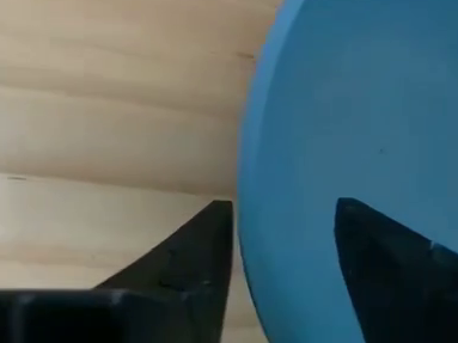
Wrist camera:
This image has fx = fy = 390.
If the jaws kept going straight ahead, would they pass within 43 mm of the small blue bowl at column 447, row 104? no
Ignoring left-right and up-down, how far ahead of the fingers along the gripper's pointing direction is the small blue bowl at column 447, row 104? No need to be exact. 62 mm
